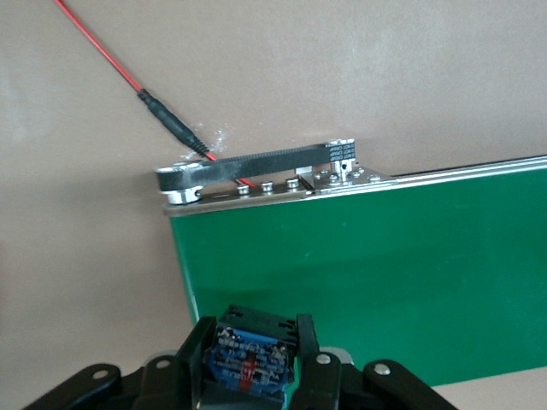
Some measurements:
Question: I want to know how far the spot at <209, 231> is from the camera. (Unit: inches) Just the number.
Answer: 7.4

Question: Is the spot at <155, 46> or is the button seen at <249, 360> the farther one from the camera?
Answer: spot at <155, 46>

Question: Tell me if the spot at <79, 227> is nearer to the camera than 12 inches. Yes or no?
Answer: yes

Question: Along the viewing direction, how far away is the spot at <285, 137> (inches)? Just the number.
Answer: 9.6

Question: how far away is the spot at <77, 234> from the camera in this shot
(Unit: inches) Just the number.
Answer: 9.7

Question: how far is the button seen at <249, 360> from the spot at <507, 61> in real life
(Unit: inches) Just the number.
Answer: 10.9

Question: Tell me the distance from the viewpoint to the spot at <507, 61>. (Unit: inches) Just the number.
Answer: 9.7

